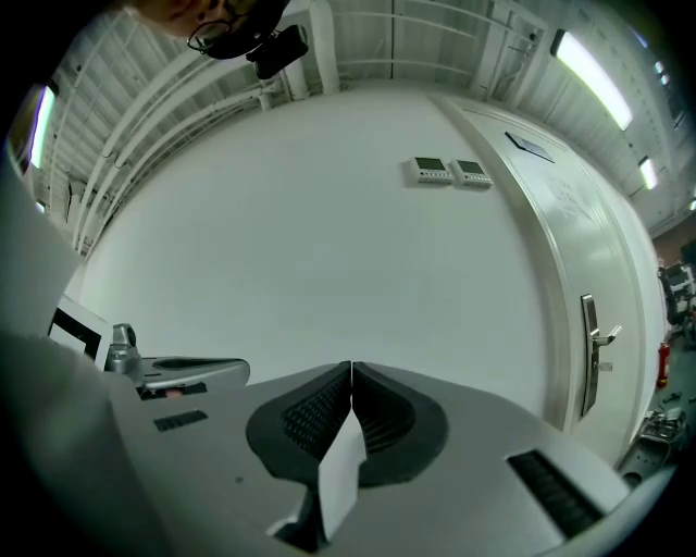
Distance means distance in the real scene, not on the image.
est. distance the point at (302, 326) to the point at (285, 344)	4.1 centimetres.
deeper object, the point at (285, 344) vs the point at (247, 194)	The point at (247, 194).
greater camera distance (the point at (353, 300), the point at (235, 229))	The point at (235, 229).
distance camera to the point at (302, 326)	25.0 centimetres.
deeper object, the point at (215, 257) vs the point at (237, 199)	The point at (237, 199).
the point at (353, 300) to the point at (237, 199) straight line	40.6 centimetres.
